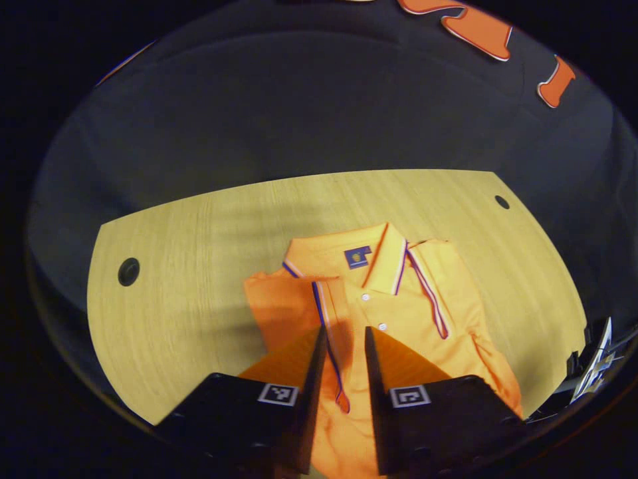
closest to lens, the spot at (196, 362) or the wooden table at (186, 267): The spot at (196, 362).
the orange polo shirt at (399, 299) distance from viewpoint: 25.3 centimeters.
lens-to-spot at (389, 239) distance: 30.1 centimeters.
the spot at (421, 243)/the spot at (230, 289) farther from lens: The spot at (421, 243).
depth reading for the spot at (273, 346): 21.2 centimeters.
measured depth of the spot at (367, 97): 25.8 centimeters.
